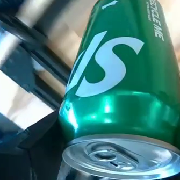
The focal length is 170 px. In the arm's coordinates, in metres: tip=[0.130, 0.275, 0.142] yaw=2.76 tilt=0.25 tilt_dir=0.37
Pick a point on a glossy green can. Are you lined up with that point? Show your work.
Glossy green can: at (126, 72)
Going straight down, the gripper lands at: (121, 115)
Gap right in the image ≈ 0.002 m
Gap up in the image ≈ 0.038 m
Image right, in the arm's axes = (cos(yaw), sin(yaw)) = (cos(2.76), sin(2.76)) = (-0.928, 0.372)
Image up, in the arm's axes = (-sin(yaw), cos(yaw)) = (-0.372, -0.928)
Move = gap right * image right + gap up * image up = 0.002 * (-0.928, 0.372) + 0.038 * (-0.372, -0.928) = (-0.016, -0.035) m
Goal = tip + move = (0.130, 0.275) + (-0.016, -0.035) = (0.114, 0.240) m
Distance to move = sqrt((-0.016)^2 + (-0.035)^2) = 0.038 m
Lined up (within 0.02 m)? 0.038 >= 0.02, so no
